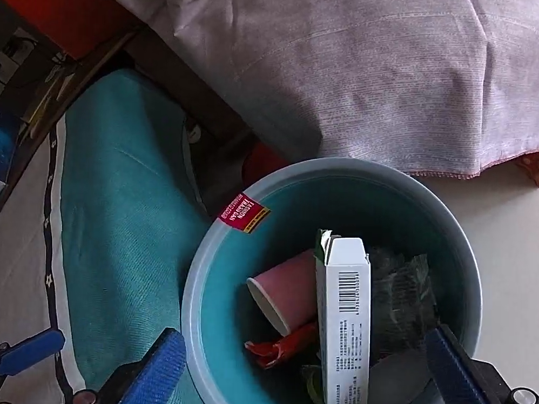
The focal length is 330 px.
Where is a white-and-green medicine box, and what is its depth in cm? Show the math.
Position in the image: (346, 332)
Endpoints: (320, 331), (370, 329)
Apparent span = √((370 - 320)² + (331 - 329)²) = 50 px
True span ≈ 3.7 cm
Distance = focal length · true span / apparent span = 330 · 3.7 / 50 = 24.4 cm
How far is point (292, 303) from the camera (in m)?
0.29
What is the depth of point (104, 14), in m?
0.39
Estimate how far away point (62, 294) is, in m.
0.27
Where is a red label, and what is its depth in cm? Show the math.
Position in the image: (244, 213)
Endpoints: (234, 228), (254, 200)
Apparent span = √((254 - 234)² + (228 - 200)²) = 34 px
True span ≈ 3.1 cm
Distance = focal length · true span / apparent span = 330 · 3.1 / 34 = 30.1 cm
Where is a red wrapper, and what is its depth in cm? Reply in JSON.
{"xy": [281, 348], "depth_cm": 27.8}
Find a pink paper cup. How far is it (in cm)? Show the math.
Position in the image: (287, 291)
Endpoints: (278, 264), (306, 322)
Apparent span = √((306 - 278)² + (322 - 264)²) = 64 px
True span ≈ 6.0 cm
Distance = focal length · true span / apparent span = 330 · 6.0 / 64 = 30.9 cm
